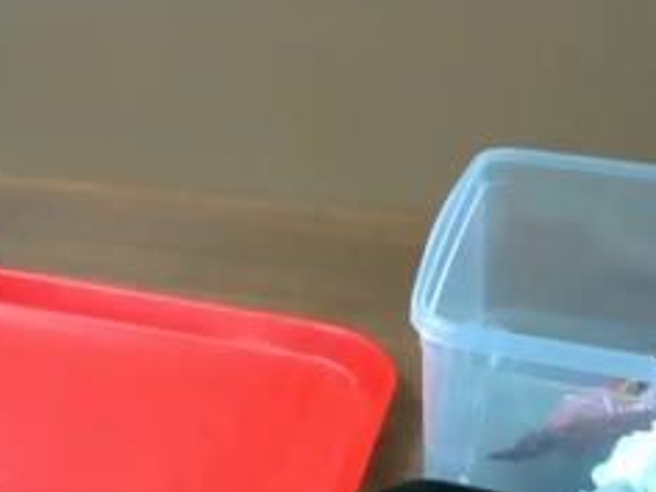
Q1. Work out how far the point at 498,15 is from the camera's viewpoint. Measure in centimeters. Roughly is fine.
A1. 57 cm

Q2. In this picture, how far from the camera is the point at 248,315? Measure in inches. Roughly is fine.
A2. 19 in

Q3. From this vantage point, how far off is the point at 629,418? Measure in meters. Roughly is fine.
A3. 0.29 m

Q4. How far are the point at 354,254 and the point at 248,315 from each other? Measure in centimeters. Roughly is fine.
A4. 12 cm

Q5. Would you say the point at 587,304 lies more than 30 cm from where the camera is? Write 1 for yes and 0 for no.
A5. 1

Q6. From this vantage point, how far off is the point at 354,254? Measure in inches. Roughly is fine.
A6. 22 in

